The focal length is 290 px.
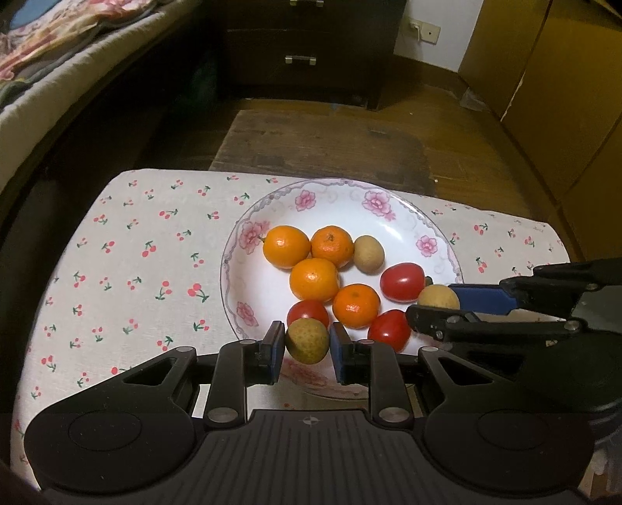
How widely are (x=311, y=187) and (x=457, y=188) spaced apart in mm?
654

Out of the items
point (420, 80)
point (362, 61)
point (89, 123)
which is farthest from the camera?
point (420, 80)

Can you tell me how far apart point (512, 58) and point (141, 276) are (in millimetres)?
1213

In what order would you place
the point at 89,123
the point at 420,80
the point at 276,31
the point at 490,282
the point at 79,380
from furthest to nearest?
the point at 420,80 > the point at 276,31 > the point at 89,123 > the point at 490,282 > the point at 79,380

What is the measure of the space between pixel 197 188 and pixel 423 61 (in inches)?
50.72

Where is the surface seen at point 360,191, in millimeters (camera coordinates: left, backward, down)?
(-46, -257, -65)

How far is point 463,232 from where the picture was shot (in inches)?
10.69

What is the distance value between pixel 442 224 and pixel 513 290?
0.144 meters

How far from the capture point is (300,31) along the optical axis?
0.646 metres

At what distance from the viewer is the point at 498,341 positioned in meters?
0.104

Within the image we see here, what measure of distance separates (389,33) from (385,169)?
0.652 metres

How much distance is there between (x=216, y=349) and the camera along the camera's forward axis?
0.653 feet

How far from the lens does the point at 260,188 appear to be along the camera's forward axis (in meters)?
0.278

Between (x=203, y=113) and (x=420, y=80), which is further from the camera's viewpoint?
(x=420, y=80)

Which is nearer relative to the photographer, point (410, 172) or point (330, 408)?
point (330, 408)

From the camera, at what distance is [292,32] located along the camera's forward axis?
64.7cm

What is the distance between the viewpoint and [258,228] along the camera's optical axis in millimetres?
228

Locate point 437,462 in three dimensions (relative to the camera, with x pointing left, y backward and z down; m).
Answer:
(-0.025, -0.043, 0.040)

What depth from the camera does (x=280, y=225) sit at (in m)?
0.218

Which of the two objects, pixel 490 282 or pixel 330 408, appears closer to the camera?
pixel 330 408

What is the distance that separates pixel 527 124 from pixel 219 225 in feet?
3.230

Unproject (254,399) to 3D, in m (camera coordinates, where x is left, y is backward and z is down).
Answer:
(0.039, -0.183, 0.095)

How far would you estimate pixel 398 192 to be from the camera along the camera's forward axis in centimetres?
29.5
